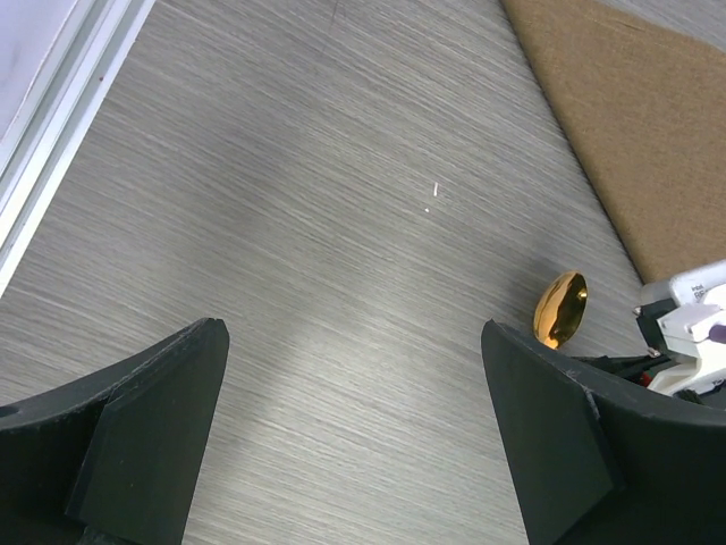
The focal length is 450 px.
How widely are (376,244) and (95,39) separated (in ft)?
0.834

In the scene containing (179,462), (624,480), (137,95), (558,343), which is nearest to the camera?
(624,480)

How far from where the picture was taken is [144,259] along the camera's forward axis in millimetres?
316

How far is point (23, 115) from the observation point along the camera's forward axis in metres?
0.325

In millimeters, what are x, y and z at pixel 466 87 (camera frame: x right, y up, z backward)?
(81, 147, -350)

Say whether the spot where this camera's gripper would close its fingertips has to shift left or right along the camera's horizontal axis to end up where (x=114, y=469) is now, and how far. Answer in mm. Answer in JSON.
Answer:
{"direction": "left", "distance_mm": 42}

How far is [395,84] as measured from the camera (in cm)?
34.1

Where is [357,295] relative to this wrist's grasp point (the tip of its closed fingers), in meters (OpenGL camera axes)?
(-0.001, 0.002, -0.190)

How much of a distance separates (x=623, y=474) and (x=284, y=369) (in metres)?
0.282

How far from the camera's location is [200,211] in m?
0.321

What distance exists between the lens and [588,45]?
0.360m

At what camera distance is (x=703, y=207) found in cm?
38.0

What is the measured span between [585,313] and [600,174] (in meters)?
0.115

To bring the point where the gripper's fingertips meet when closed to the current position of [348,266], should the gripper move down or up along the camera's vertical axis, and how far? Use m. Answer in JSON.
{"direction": "up", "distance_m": 0.025}

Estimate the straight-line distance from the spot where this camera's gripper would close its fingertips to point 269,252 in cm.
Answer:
19.5

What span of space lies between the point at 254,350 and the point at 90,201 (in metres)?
0.156

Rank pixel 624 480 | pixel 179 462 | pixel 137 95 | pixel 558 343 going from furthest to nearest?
1. pixel 558 343
2. pixel 137 95
3. pixel 179 462
4. pixel 624 480

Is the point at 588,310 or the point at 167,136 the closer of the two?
the point at 167,136

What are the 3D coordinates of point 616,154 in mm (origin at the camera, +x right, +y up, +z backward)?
(208, 99, -363)

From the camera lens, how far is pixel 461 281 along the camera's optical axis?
13.82 inches

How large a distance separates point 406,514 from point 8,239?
0.356 meters

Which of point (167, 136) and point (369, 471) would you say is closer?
point (167, 136)

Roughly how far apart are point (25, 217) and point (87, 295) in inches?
2.78

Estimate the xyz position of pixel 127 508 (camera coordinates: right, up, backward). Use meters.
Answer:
(-0.046, -0.045, -0.085)

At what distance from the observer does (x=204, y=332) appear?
0.128 meters

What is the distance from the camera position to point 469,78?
35.0cm
